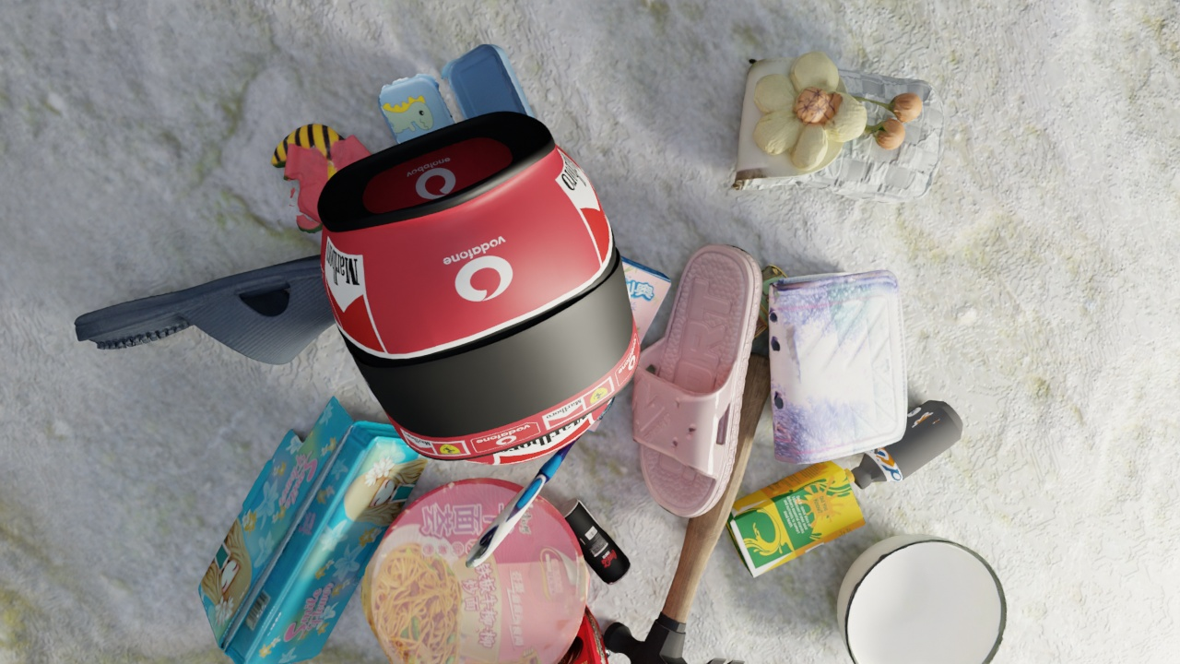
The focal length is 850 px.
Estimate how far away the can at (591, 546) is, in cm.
77.4
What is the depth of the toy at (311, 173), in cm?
70.7
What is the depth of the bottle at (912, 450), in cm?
78.7
